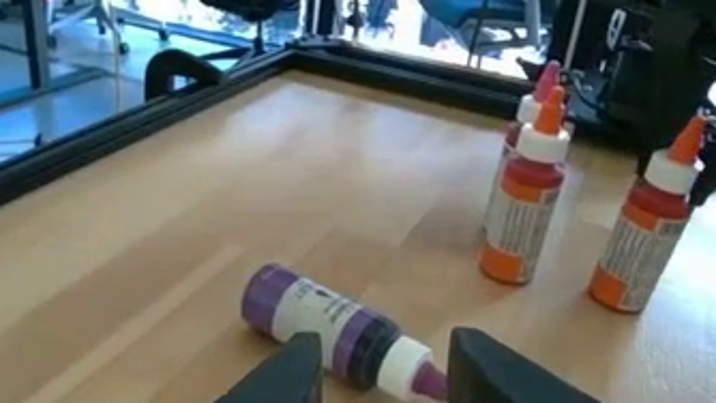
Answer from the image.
Along the camera's viewing axis, point (629, 344) is 39.9 cm out.
By my estimate, the purple bottle near (339, 329) is 32.4 cm from the camera.
In camera coordinates, point (629, 369) has a depth of 37.8 cm.
Between point (710, 299) and point (194, 341), the one that lies farther from the camera is point (710, 299).
The depth at point (594, 41) is 97.5 cm.
In camera coordinates, point (286, 296) has a depth of 34.0 cm.
